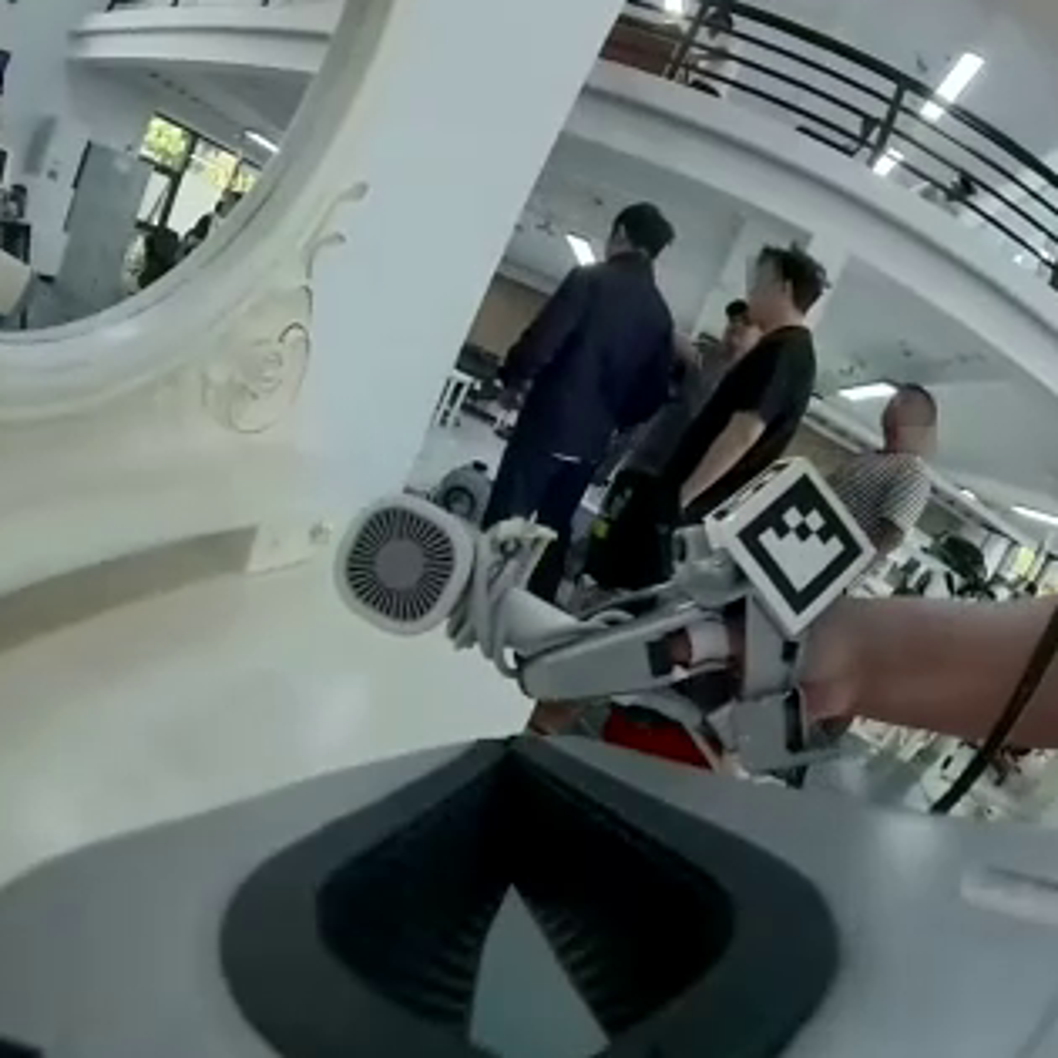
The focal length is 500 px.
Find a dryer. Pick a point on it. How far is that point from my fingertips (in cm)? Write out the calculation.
Where the fingertips would meet: pixel (519, 736), depth: about 11.0 cm
Dryer: pixel (404, 562), depth: about 26.9 cm
Ahead = object depth - fingertip depth = 26.9 - 11.0 = 15.9 cm
Right of the fingertips: about -5.1 cm
Down from the fingertips: about -2.2 cm
Straight-line distance = sqrt(ahead^2 + right^2 + down^2) = sqrt(15.9^2 + (-5.1)^2 + (-2.2)^2) = 16.8 cm
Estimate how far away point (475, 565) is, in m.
0.27
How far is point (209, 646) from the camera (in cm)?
39.7
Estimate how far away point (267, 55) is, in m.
2.57
